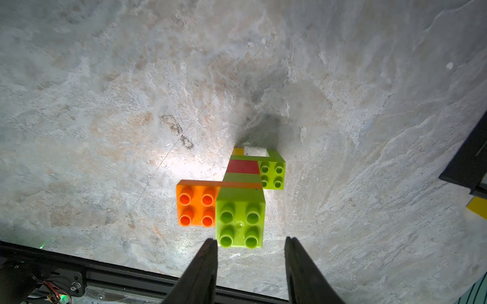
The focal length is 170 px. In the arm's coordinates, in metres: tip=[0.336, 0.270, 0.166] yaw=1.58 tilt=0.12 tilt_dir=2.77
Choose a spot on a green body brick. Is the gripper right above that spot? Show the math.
Green body brick: pixel (271, 164)
Going straight down, the gripper lands at: (247, 212)
Offset right in the image ≈ 0.032 m
Offset up in the image ≈ -0.003 m
Image right, in the arm's axes = (cos(yaw), sin(yaw)) = (cos(1.58), sin(1.58)) = (-0.009, 1.000)
Image up, in the arm's axes = (-sin(yaw), cos(yaw)) = (-1.000, -0.009)
Move = offset right × image right + offset up × image up = 0.032 × (-0.009, 1.000) + (-0.003) × (-1.000, -0.009) = (0.003, 0.032) m
Goal = tip + move = (0.336, 0.270) + (0.003, 0.032) = (0.339, 0.302) m
Length of the move = √(0.003² + 0.032²) = 0.032 m
Lined up (within 0.02 m)? 0.032 ≥ 0.02, so no
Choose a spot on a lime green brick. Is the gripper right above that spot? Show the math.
Lime green brick: pixel (241, 203)
Going straight down, the gripper lands at: (247, 212)
Offset right in the image ≈ -0.004 m
Offset up in the image ≈ 0.006 m
Image right, in the arm's axes = (cos(yaw), sin(yaw)) = (cos(1.58), sin(1.58)) = (-0.009, 1.000)
Image up, in the arm's axes = (-sin(yaw), cos(yaw)) = (-1.000, -0.009)
Move = offset right × image right + offset up × image up = -0.004 × (-0.009, 1.000) + 0.006 × (-1.000, -0.009) = (-0.006, -0.004) m
Goal = tip + move = (0.336, 0.270) + (-0.006, -0.004) = (0.330, 0.266) m
Length of the move = √((-0.006)² + (-0.004)²) = 0.007 m
Lined up (within 0.02 m)? 0.007 < 0.02, so yes
